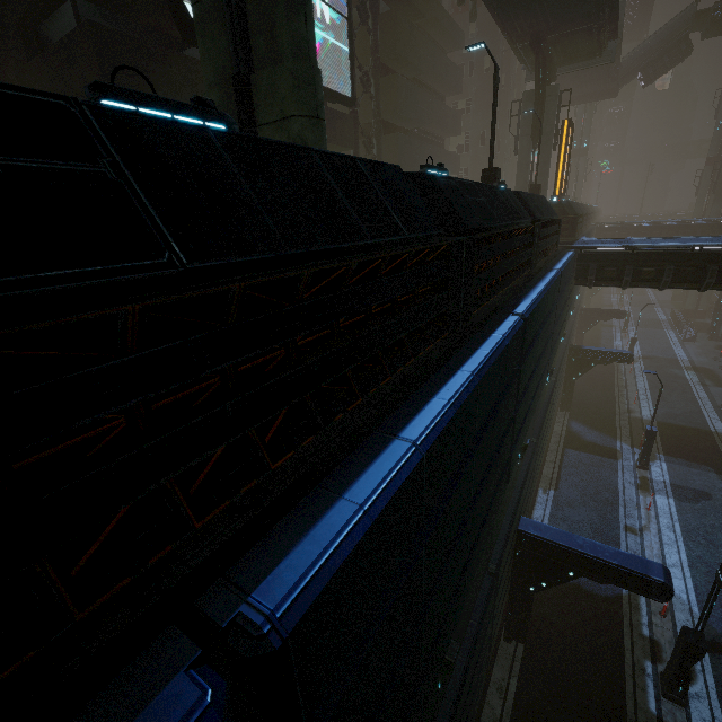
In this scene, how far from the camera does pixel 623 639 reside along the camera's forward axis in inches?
478

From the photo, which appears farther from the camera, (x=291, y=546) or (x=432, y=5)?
(x=432, y=5)

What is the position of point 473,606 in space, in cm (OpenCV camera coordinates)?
(225, 491, 723)

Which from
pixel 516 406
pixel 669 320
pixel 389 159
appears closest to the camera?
pixel 516 406

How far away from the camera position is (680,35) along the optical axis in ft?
117

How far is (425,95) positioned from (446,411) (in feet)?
93.7

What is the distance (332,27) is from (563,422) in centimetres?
2581

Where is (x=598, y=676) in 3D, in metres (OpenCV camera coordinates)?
(7.37, 9.79, 11.21)

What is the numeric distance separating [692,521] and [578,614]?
8289 mm

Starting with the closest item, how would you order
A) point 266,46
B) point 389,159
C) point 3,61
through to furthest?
point 266,46
point 3,61
point 389,159

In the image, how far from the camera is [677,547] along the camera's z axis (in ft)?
50.1

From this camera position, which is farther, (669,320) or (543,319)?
(669,320)

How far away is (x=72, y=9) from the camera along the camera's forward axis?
9.75 metres

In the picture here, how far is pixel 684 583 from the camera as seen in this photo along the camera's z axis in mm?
13797

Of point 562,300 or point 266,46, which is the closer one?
point 266,46

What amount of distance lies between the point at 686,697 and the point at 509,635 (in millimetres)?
4904

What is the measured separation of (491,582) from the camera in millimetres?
8016

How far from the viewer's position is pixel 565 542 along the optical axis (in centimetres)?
1002

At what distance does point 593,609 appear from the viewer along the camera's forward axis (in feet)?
42.9

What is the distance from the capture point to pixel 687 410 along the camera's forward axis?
25.5m

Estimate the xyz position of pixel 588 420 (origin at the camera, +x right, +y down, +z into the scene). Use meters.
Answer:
(15.69, 4.09, 24.92)

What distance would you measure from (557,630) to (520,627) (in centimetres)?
166

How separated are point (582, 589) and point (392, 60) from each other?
28931mm
